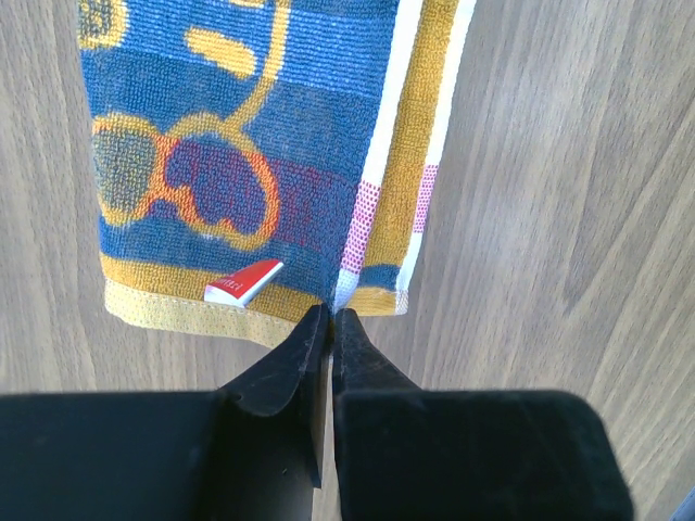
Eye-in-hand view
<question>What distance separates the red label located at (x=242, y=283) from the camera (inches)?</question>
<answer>6.1 in</answer>
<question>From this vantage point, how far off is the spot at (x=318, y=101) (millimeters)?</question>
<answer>143 mm</answer>
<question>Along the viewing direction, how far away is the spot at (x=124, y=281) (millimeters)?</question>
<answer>159 mm</answer>
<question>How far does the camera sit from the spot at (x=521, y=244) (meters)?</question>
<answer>0.175 m</answer>
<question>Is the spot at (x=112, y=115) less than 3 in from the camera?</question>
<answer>No</answer>
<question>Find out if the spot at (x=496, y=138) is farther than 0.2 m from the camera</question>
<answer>No</answer>
